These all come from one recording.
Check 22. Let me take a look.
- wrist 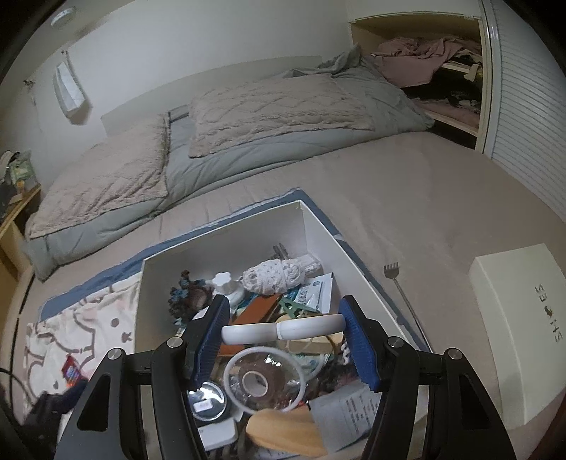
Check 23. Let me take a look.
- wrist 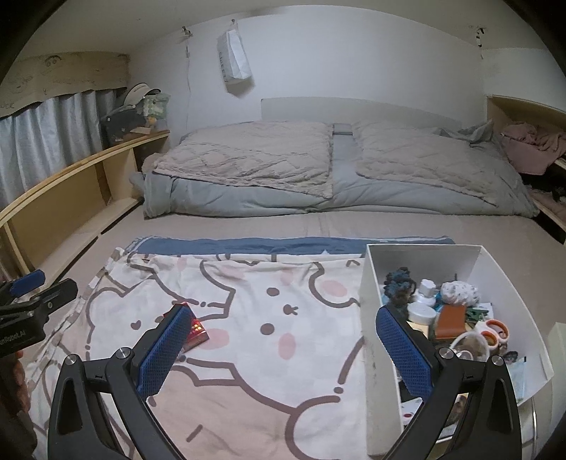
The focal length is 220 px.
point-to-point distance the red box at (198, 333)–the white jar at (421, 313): 34.3 centimeters
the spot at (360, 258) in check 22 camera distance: 37.1 centimeters
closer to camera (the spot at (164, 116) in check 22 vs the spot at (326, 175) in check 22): The spot at (326, 175) in check 22
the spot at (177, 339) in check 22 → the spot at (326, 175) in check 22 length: 59.1 centimeters
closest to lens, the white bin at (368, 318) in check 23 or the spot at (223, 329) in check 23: The white bin at (368, 318) in check 23
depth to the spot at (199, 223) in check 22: 54.1 centimeters
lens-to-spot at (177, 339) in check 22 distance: 7.3 centimeters
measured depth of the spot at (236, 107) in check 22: 63.7 centimeters
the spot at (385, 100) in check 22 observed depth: 73.1 centimeters
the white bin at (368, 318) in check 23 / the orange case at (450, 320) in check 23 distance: 12.7 centimeters
